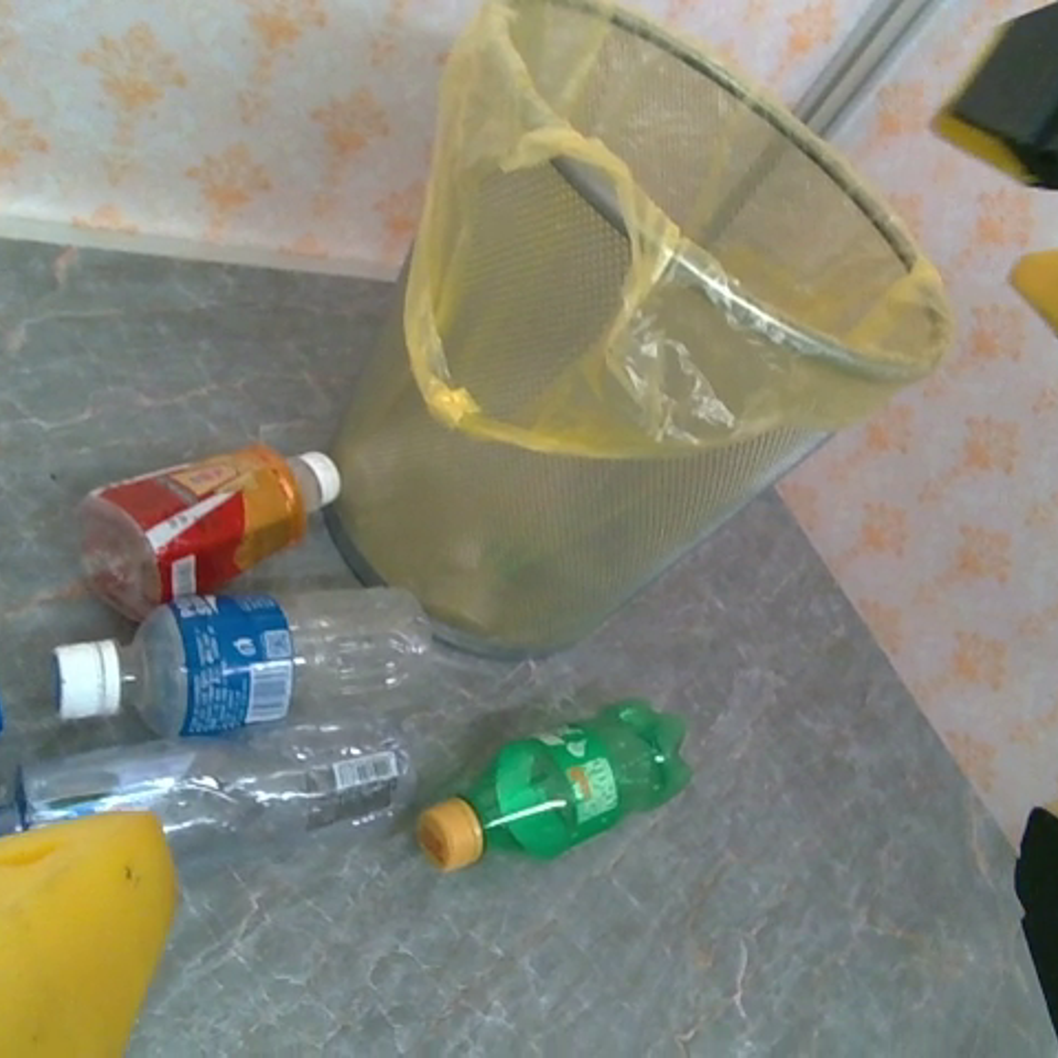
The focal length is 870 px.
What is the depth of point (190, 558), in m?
0.40
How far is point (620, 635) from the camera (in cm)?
59.1
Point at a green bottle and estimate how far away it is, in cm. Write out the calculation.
Pixel: (569, 790)
Edge pixels: (530, 740), (580, 840)
Span in the image = sqrt((580 - 530)^2 + (840 - 740)^2) = 112 px
Actual span: about 5.4 cm
Distance = focal length * actual span / span in the image = 870 * 5.4 / 112 = 41.9 cm
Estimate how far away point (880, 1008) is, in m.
0.52
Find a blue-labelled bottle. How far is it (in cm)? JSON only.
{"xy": [247, 657], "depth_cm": 37.0}
